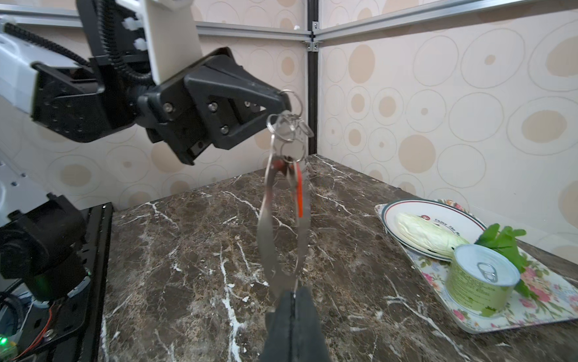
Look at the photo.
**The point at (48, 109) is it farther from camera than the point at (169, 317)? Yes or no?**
no

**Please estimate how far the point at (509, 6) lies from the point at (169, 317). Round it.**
0.78 m

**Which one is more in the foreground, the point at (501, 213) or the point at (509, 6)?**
the point at (509, 6)

